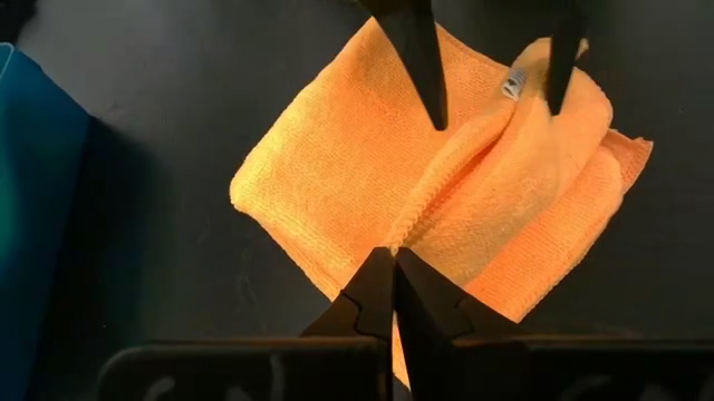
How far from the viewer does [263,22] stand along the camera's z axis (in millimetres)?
294

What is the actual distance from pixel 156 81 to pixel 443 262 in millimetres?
293

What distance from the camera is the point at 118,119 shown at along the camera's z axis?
0.966 ft

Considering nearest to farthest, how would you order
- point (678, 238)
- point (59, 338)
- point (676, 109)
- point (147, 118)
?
point (678, 238) → point (676, 109) → point (59, 338) → point (147, 118)

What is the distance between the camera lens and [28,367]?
21.7 centimetres

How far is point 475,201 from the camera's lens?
12.7 cm

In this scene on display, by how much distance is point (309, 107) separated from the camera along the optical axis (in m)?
0.18

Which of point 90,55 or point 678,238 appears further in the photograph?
point 90,55

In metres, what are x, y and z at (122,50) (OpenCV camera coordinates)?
(-0.223, -0.145, 0.335)

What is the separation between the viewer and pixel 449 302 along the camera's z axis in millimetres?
71

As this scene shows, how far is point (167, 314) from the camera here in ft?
0.68

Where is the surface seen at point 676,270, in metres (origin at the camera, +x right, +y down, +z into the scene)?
(0.132, 0.027, 0.149)

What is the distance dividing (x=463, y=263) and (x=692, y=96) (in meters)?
0.15

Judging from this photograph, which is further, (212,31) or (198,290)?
(212,31)

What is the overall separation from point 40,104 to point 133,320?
0.18 m

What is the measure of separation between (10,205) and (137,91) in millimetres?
128

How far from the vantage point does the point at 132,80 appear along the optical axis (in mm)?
311

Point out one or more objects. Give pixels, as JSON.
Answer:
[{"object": "label", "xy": [513, 82]}]
